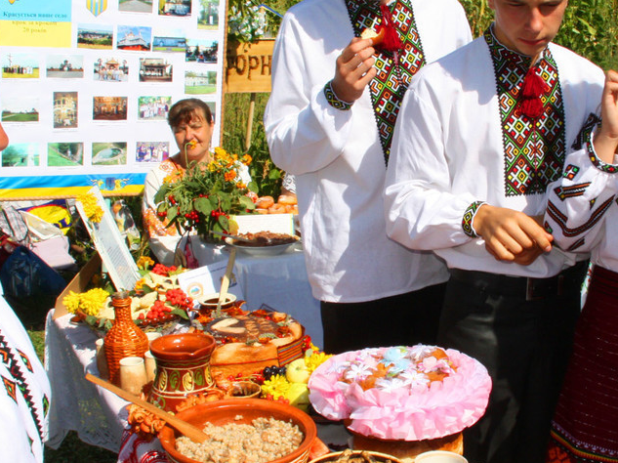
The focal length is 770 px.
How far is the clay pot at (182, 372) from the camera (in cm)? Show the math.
Edge pixels: (174, 334), (174, 412)
Actual size across the view ~ 24.0 cm
Apparent size = 412 - 334 = 78 px
Distance from the camera = focal length * actual size / apparent size = 770 * 24.0 / 78 = 236.9 cm
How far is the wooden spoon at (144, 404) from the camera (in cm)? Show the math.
Edge pixels: (85, 374), (205, 440)
Actual size across the view ~ 34.8 cm
Apparent size = sqrt((205 - 85)**2 + (440 - 374)**2) = 137 px
Distance from the camera = focal length * actual size / apparent size = 770 * 34.8 / 137 = 195.6 cm
